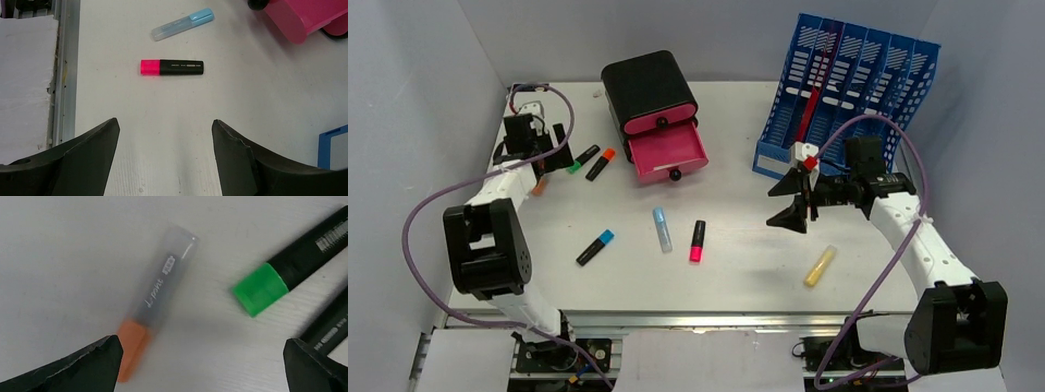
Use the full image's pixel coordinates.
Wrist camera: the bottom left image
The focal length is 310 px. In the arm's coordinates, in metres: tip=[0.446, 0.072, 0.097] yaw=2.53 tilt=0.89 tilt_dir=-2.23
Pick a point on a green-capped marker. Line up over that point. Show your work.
Green-capped marker: at (299, 260)
Where the gripper would land: (199, 333)
Error right in the image: about 0.069 m
Error up in the image: about 0.052 m
Image right, in the arm's axes = (cos(yaw), sin(yaw)) = (cos(2.53), sin(2.53)) = (-0.819, 0.574)
Image up, in the arm's axes = (-sin(yaw), cos(yaw)) = (-0.574, -0.819)
Move = error right * image right + error up * image up = 0.069 * (-0.819, 0.574) + 0.052 * (-0.574, -0.819) = (-0.086, -0.003) m
New position = tip + move = (0.446, 0.072) + (-0.086, -0.003) = (0.360, 0.069) m
Distance to move = sqrt((-0.086)^2 + (-0.003)^2) = 0.086 m
Lined up before moving (within 0.02 m)? 0.086 >= 0.02, so no
